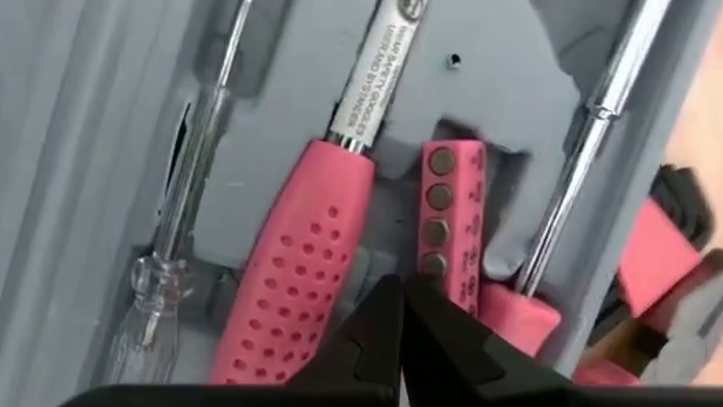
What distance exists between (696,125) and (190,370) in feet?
0.551

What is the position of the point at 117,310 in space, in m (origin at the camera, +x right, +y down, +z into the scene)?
(-0.056, 0.024, 0.100)

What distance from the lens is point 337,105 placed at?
0.100 m

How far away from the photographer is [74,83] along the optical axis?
0.091 metres

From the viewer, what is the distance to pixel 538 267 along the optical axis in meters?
0.110

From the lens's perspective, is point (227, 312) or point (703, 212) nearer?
point (227, 312)

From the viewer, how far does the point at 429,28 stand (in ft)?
0.330

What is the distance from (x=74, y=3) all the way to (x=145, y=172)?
36 mm

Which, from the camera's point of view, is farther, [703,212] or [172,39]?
[703,212]

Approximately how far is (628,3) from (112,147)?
4.91 inches

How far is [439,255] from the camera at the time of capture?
0.103 meters

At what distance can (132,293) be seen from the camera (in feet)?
0.328

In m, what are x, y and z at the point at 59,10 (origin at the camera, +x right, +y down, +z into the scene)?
(-0.061, -0.039, 0.089)

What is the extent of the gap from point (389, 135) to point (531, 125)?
3.4 centimetres

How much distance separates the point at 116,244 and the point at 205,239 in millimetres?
20

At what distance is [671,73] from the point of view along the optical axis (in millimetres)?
105

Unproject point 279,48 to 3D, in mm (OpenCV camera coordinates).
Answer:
(-17, -33, 95)

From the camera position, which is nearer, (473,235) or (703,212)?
(473,235)

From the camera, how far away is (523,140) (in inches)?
4.22

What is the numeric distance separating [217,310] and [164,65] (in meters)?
0.056

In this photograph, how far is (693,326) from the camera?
0.137 meters
